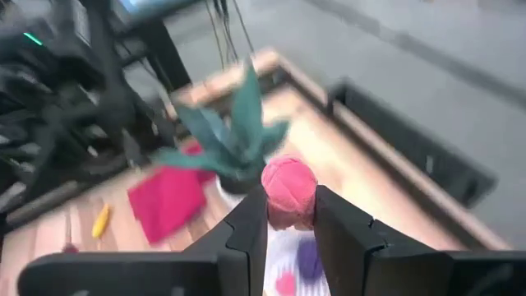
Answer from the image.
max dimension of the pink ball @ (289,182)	3cm
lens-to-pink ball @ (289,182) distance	10cm
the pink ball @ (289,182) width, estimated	2cm
